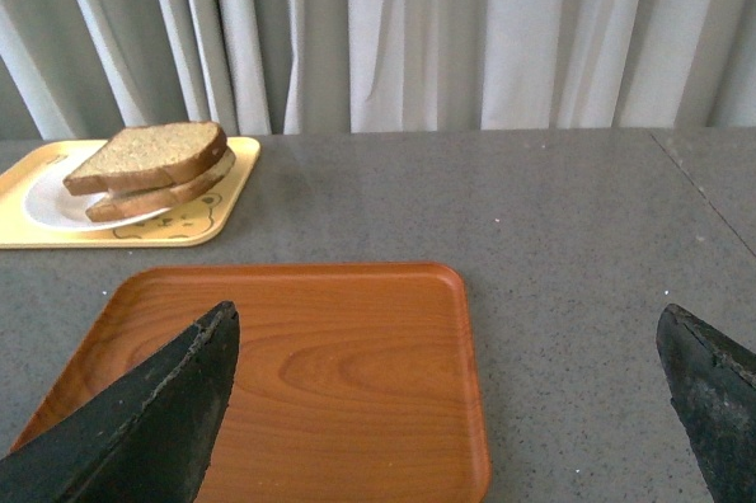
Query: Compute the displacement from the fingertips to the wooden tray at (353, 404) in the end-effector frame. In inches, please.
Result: left 1.8 in, down 9.0 in and forward 6.3 in
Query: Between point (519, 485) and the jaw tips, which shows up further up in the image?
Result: the jaw tips
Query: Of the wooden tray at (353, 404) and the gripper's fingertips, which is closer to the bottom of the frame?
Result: the wooden tray at (353, 404)
